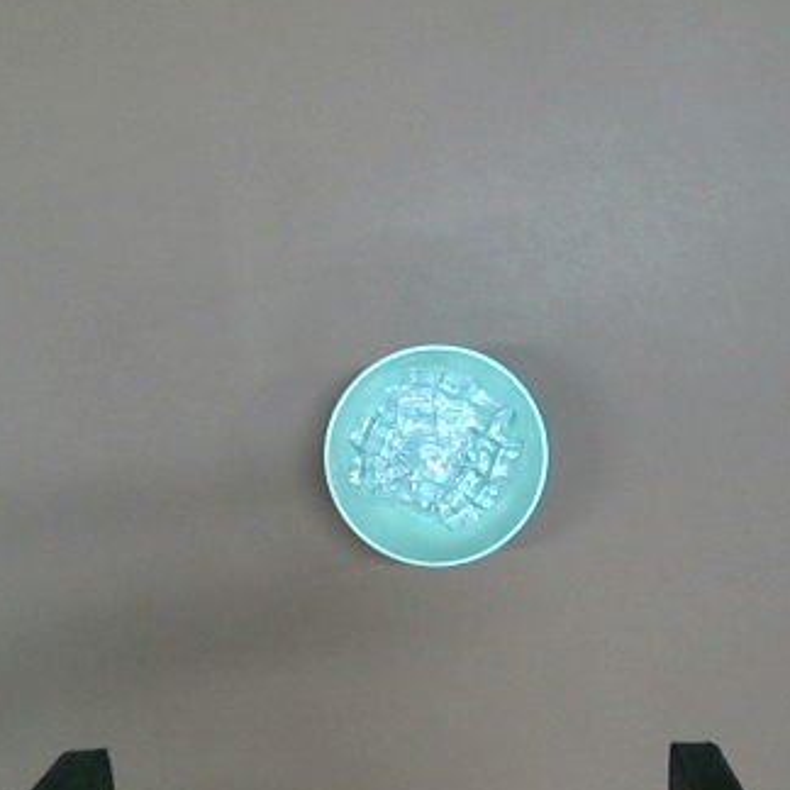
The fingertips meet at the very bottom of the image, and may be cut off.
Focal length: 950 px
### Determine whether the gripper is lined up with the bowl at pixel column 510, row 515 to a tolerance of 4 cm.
No

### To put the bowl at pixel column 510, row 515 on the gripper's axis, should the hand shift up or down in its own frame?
down

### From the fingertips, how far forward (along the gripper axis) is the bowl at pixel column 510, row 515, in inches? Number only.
16.6

